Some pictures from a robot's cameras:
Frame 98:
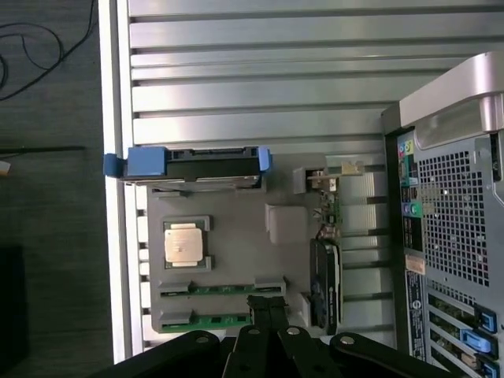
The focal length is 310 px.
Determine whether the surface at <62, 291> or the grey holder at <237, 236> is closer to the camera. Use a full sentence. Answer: Measured from the camera, the closer of the surface at <62, 291> and the grey holder at <237, 236> is the grey holder at <237, 236>.
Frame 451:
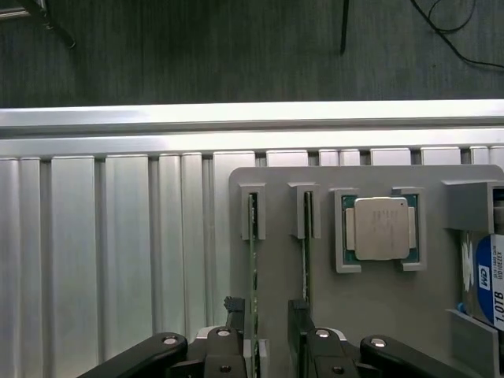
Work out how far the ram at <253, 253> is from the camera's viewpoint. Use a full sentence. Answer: From the lens, the ram at <253, 253> is about 8.1 in away.
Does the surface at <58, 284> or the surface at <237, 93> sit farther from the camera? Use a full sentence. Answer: Between the surface at <237, 93> and the surface at <58, 284>, the one that lies farther from the camera is the surface at <237, 93>.
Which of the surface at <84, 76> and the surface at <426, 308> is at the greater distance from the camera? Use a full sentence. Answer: Of the pair the surface at <84, 76> and the surface at <426, 308>, the one farther out is the surface at <84, 76>.
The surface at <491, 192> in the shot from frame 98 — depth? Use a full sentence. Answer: The surface at <491, 192> in the shot from frame 98 lies at roughly 9.2 in from the camera.
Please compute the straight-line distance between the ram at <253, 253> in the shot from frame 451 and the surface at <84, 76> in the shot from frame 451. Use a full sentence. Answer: A string stretched from the ram at <253, 253> in the shot from frame 451 to the surface at <84, 76> in the shot from frame 451 would measure 44.3 in.
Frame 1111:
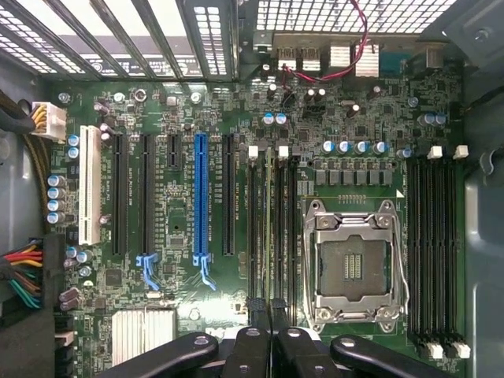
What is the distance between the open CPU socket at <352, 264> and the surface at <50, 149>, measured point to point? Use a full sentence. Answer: In the real scene, the open CPU socket at <352, 264> and the surface at <50, 149> are separated by 9.8 in, point to point.
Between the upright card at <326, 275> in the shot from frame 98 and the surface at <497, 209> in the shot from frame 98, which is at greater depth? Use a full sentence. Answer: Between the surface at <497, 209> in the shot from frame 98 and the upright card at <326, 275> in the shot from frame 98, the one that lies farther from the camera is the upright card at <326, 275> in the shot from frame 98.
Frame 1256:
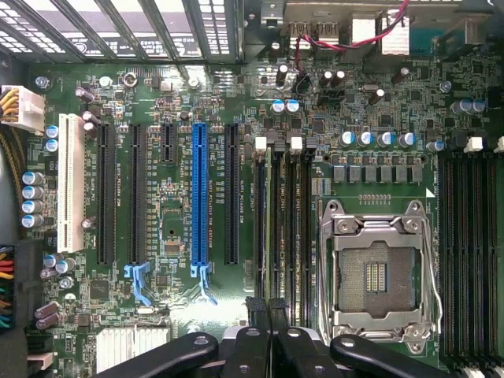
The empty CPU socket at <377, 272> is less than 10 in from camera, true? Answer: yes
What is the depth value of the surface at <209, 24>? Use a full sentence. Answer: Measured from the camera, the surface at <209, 24> is 6.4 in away.
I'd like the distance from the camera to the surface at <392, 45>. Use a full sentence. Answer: Measured from the camera, the surface at <392, 45> is 7.2 in away.
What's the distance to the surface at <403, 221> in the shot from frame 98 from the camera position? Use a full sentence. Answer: Along the camera's viewing axis, the surface at <403, 221> in the shot from frame 98 is 14.4 in out.
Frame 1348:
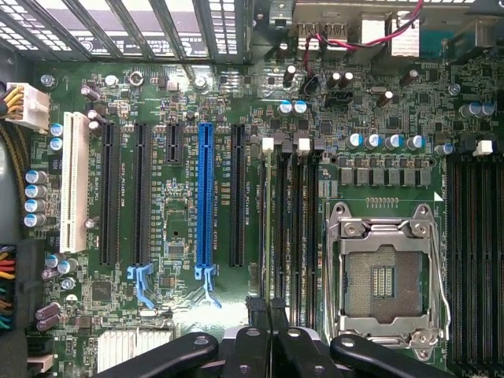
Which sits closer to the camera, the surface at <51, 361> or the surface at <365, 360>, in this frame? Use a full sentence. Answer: Of the two, the surface at <51, 361> and the surface at <365, 360>, the one nearest the camera is the surface at <365, 360>.
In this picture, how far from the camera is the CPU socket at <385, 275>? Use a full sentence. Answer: The depth of the CPU socket at <385, 275> is 8.0 in.
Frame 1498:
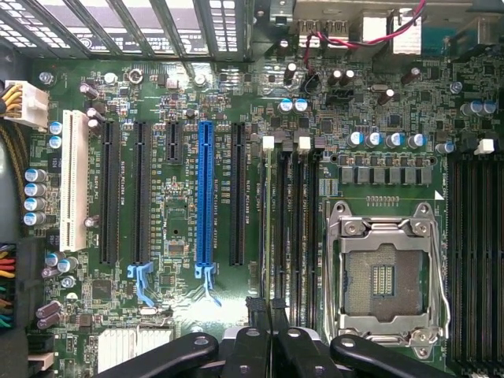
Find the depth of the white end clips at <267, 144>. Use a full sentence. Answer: In camera coordinates, the white end clips at <267, 144> have a depth of 7.3 in.
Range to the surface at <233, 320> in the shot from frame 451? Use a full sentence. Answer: Judging by eye, the surface at <233, 320> in the shot from frame 451 is 4.6 in from the camera.
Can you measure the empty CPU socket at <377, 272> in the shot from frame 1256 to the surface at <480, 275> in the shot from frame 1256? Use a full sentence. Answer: The straight-line distance between the empty CPU socket at <377, 272> in the shot from frame 1256 and the surface at <480, 275> in the shot from frame 1256 is 2.8 in.
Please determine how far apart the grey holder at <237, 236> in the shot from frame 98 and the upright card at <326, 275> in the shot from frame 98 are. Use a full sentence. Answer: From the grey holder at <237, 236> in the shot from frame 98 to the upright card at <326, 275> in the shot from frame 98 it is 4.6 in.
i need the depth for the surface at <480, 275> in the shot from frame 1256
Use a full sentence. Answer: Measured from the camera, the surface at <480, 275> in the shot from frame 1256 is 8.2 in away.
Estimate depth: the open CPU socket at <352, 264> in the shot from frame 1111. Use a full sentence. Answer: The photo places the open CPU socket at <352, 264> in the shot from frame 1111 at a depth of 9.4 in.
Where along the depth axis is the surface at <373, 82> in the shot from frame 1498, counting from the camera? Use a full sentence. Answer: The surface at <373, 82> in the shot from frame 1498 lies at roughly 8.2 in from the camera.
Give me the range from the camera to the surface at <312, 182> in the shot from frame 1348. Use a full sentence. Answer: The surface at <312, 182> in the shot from frame 1348 sits 8.0 in from the camera.
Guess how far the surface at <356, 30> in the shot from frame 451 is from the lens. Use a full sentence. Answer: Seen from the camera, the surface at <356, 30> in the shot from frame 451 lies at a depth of 44.1 in.
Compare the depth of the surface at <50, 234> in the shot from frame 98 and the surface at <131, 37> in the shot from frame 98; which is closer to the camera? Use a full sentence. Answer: The nearer to the camera, of the surface at <50, 234> in the shot from frame 98 and the surface at <131, 37> in the shot from frame 98, is the surface at <131, 37> in the shot from frame 98.
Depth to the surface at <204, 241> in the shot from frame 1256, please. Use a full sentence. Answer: The estimated depth of the surface at <204, 241> in the shot from frame 1256 from the camera is 7.9 in.
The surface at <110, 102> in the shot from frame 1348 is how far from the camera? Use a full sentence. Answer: The photo places the surface at <110, 102> in the shot from frame 1348 at a depth of 8.1 in.
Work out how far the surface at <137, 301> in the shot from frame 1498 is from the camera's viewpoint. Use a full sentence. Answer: From where the picture was taken, the surface at <137, 301> in the shot from frame 1498 is about 7.9 in away.
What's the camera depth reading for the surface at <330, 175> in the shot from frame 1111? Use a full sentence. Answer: In camera coordinates, the surface at <330, 175> in the shot from frame 1111 has a depth of 9.4 in.
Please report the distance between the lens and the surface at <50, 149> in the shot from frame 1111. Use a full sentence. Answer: Seen from the camera, the surface at <50, 149> in the shot from frame 1111 lies at a depth of 9.2 in.
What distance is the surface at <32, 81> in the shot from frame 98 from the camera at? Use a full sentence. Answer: Along the camera's viewing axis, the surface at <32, 81> in the shot from frame 98 is 48.5 in out.
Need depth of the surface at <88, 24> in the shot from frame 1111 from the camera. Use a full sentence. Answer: From the lens, the surface at <88, 24> in the shot from frame 1111 is about 6.5 in away.
